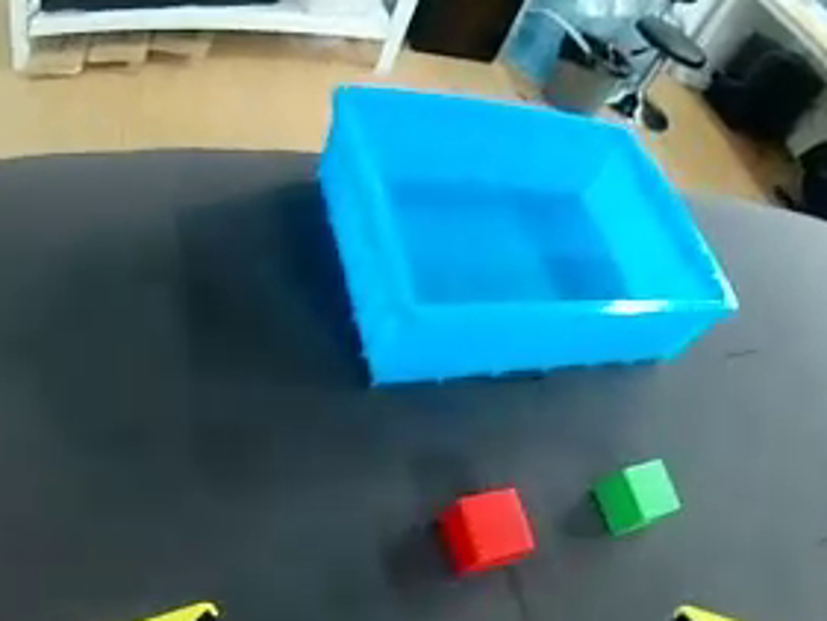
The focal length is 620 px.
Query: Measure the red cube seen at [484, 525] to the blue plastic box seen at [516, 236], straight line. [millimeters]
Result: 220 millimeters
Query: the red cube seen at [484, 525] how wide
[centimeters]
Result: 3.9 centimeters
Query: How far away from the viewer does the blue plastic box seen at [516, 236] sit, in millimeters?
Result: 412 millimeters
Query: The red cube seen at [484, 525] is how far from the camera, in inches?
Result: 10.6 inches
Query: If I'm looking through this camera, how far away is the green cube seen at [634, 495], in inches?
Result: 12.1 inches
